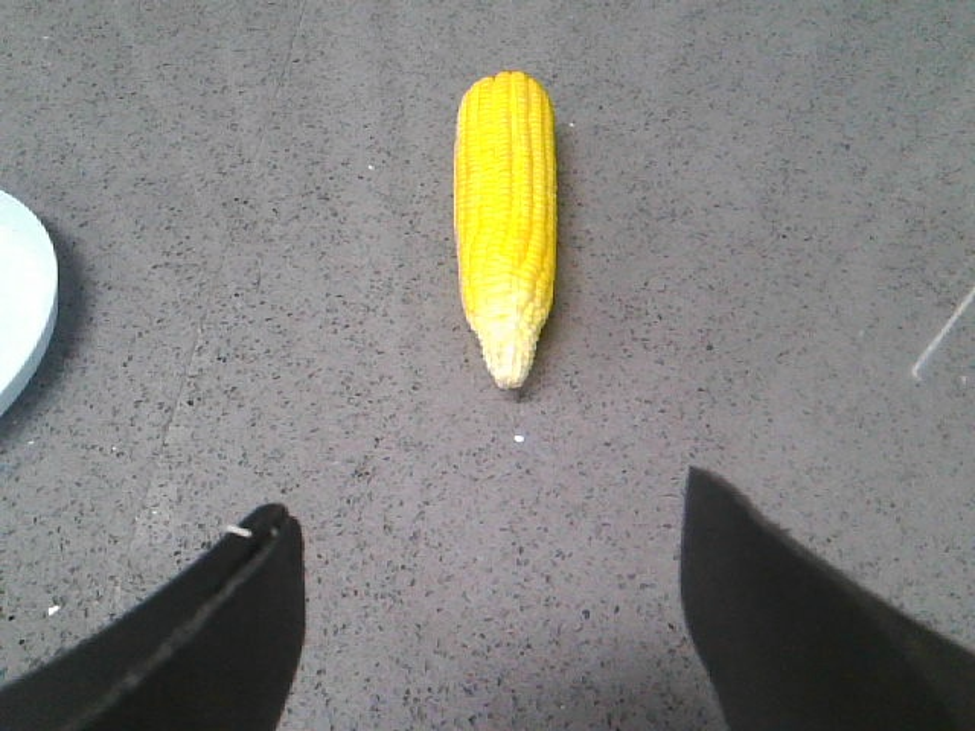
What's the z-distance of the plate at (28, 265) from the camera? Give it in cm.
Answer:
The depth is 35.5 cm.
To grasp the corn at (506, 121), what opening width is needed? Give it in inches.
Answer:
I'd say 1.8 in.
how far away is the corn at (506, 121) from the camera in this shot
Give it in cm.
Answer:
The camera is 37.0 cm from the corn at (506, 121).
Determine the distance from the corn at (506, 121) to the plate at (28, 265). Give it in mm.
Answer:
~237 mm
